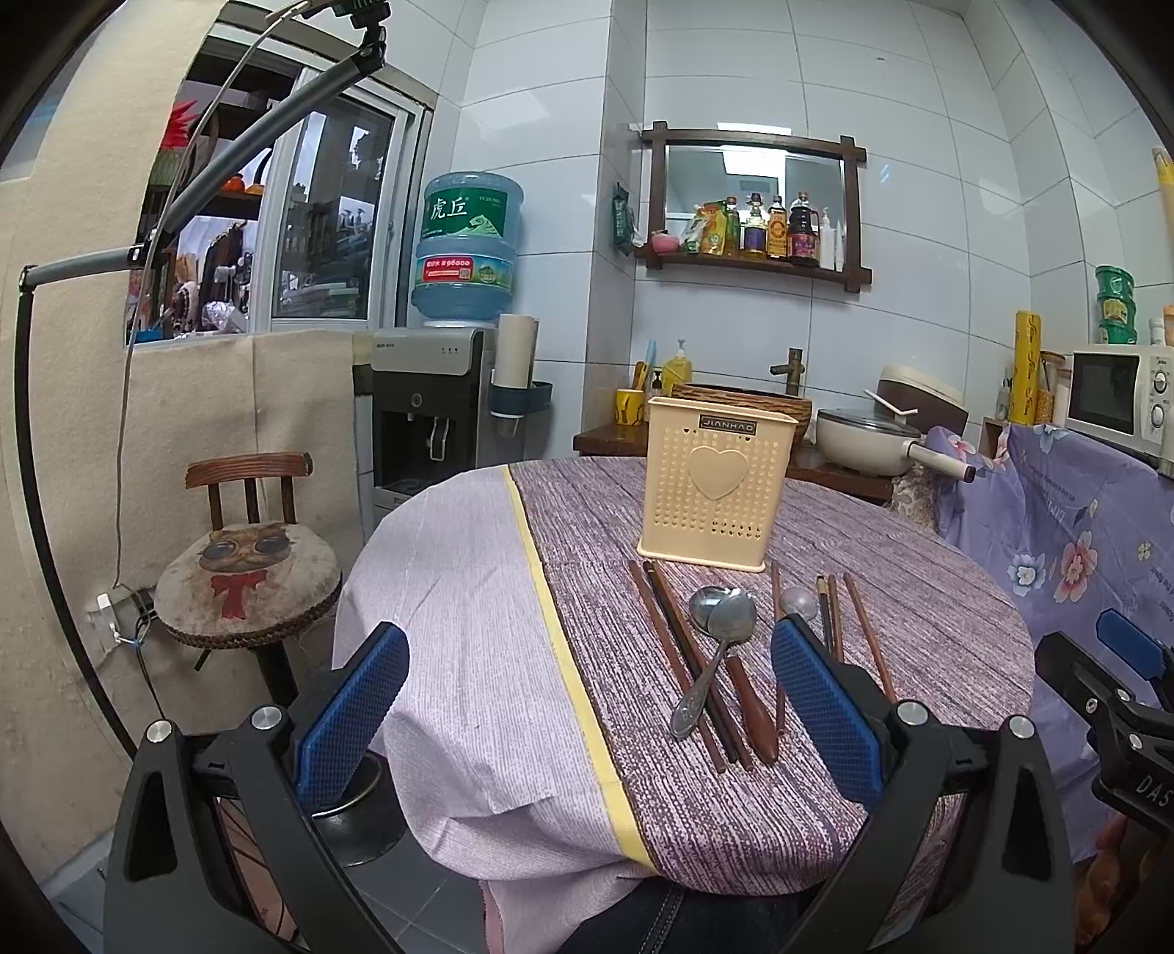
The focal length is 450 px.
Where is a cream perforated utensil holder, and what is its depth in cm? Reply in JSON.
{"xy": [715, 459], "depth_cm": 40.1}
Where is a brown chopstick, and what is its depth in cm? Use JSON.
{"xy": [633, 568], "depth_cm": 41.3}
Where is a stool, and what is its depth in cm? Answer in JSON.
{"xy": [250, 584], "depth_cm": 47.5}
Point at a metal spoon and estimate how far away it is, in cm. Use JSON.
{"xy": [727, 617], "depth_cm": 31.0}
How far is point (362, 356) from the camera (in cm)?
99.0
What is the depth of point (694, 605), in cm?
32.7
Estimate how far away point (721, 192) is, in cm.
120.4
